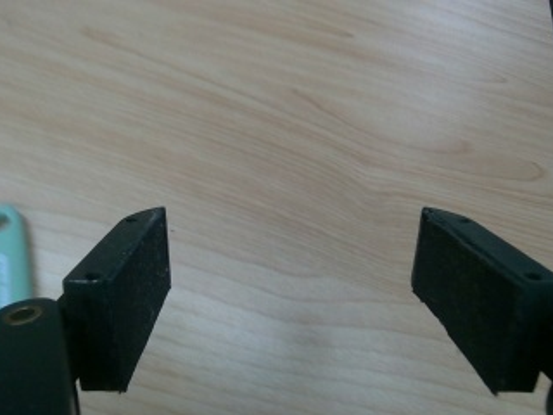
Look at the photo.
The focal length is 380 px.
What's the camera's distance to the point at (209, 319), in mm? Roughly 142 mm.
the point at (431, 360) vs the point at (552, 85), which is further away The point at (552, 85).
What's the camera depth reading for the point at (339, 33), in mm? Roughly 228 mm.
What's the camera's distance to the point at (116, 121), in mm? Roughly 173 mm.
